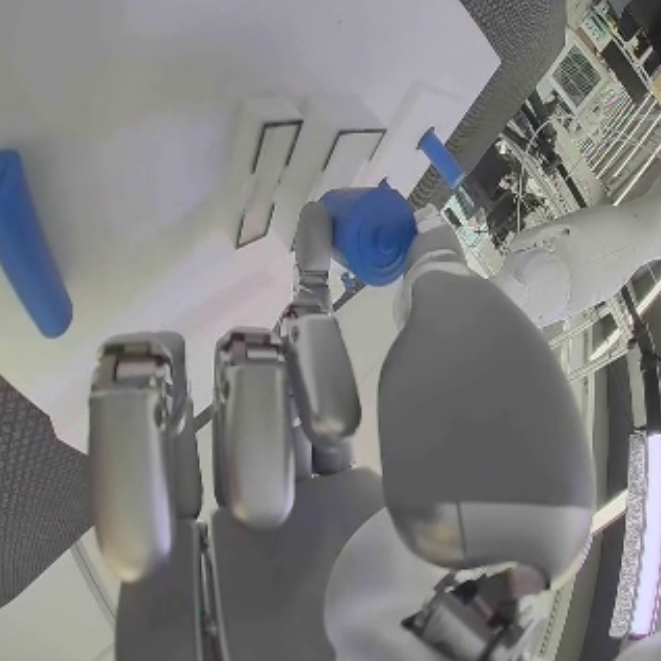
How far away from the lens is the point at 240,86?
7.7cm

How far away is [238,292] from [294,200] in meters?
0.08

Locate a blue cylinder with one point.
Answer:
(23, 240)

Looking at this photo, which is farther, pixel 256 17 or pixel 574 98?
pixel 574 98

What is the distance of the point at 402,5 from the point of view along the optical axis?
0.09 metres

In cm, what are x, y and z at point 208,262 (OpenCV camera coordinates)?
(-6.5, -2.8, 14.1)

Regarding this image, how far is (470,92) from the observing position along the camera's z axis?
21.0 centimetres

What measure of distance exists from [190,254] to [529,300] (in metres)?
0.36

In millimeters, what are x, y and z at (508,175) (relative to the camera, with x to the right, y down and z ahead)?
(1063, -740, 1357)

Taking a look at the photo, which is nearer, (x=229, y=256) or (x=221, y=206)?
(x=221, y=206)

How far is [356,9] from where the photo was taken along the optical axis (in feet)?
0.26

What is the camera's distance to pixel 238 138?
0.09 meters

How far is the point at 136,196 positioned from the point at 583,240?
44.9 cm

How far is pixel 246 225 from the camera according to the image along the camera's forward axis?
126 millimetres

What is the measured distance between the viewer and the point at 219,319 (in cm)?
19.6

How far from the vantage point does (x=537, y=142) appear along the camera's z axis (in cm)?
53.2

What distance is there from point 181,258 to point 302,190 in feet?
0.21

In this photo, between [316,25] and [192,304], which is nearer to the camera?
[316,25]
